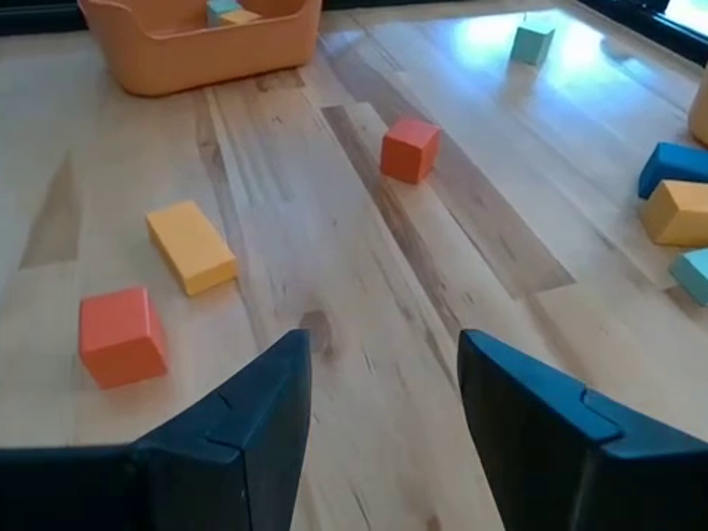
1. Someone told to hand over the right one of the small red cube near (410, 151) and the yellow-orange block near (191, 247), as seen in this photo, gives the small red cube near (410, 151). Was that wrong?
no
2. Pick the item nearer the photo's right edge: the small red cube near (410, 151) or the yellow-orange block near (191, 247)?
the small red cube
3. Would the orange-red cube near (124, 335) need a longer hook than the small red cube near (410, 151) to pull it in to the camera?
no
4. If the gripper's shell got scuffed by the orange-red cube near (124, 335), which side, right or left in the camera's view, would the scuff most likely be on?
left
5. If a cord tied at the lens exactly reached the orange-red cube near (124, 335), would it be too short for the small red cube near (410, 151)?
yes
